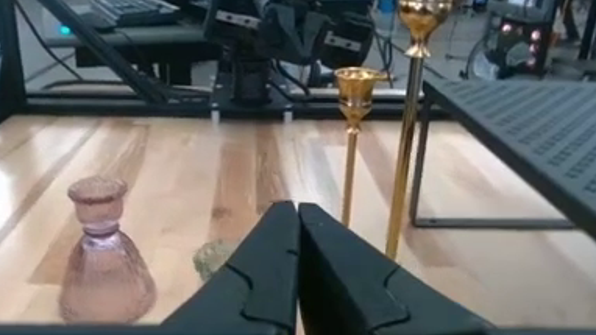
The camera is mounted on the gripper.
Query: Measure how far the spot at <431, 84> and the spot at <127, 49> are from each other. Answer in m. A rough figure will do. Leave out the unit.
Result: 0.71
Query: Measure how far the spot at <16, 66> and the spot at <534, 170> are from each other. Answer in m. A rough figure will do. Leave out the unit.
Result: 0.67
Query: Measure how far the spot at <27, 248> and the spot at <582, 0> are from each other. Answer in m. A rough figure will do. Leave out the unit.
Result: 4.52
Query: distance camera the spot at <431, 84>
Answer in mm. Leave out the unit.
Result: 425
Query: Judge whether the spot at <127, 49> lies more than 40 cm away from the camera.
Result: yes
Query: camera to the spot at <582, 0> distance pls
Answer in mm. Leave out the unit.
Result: 4013
